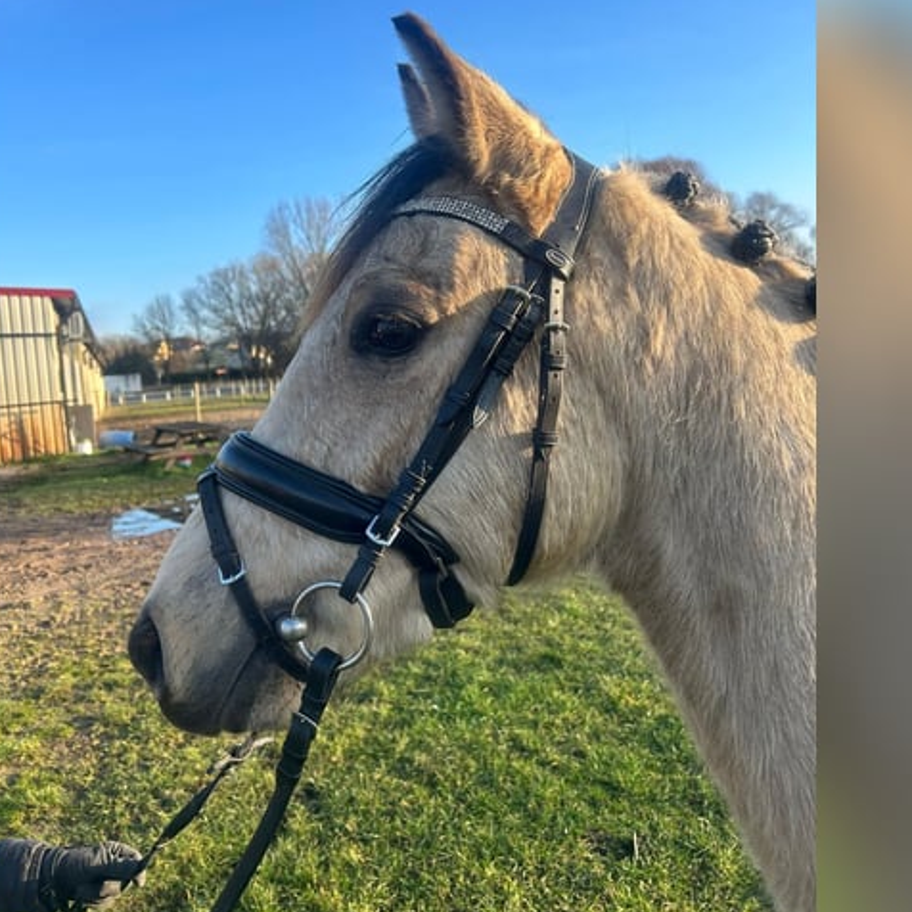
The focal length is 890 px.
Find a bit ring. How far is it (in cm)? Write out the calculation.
Position in the image: (361, 610)
Edges: (301, 592), (366, 650)
Apparent size = √((366 − 301)² + (650 − 592)²) = 87 px
Real size ≈ 6.9 cm
Distance from the camera = focal length × real size ÷ apparent size = 890 × 6.9 ÷ 87 = 70.6 cm
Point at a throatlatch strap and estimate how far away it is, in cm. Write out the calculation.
Position in the image: (552, 359)
Edges: (518, 581), (579, 159)
Apparent size = √((579 − 518)² + (581 − 159)²) = 426 px
Real size ≈ 34.0 cm
Distance from the camera = focal length × real size ÷ apparent size = 890 × 34.0 ÷ 426 = 71.0 cm
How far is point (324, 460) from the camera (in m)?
0.712
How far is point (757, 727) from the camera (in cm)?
65.0
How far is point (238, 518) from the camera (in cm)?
72.9
